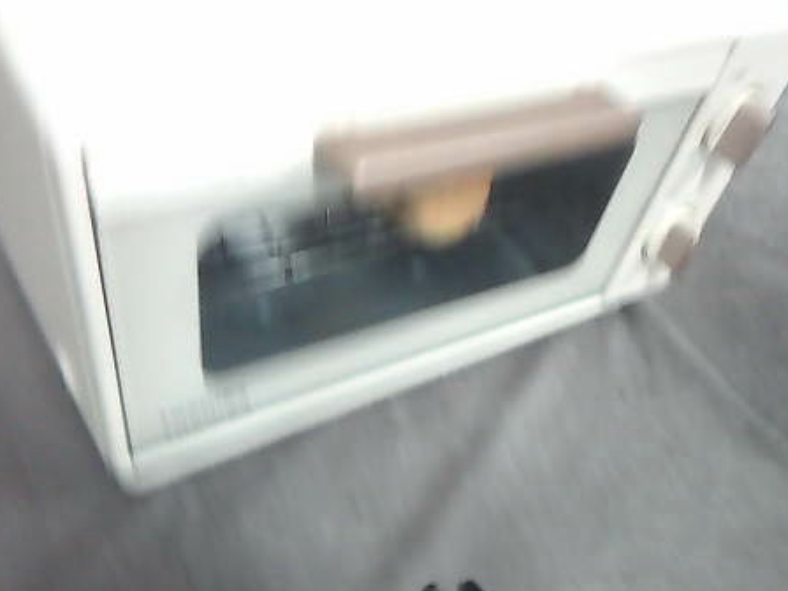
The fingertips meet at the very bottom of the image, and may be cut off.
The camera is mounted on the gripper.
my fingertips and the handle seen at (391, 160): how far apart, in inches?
The gap is 7.2 in.
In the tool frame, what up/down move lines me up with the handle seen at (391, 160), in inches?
The gripper should go 2.3 in up.
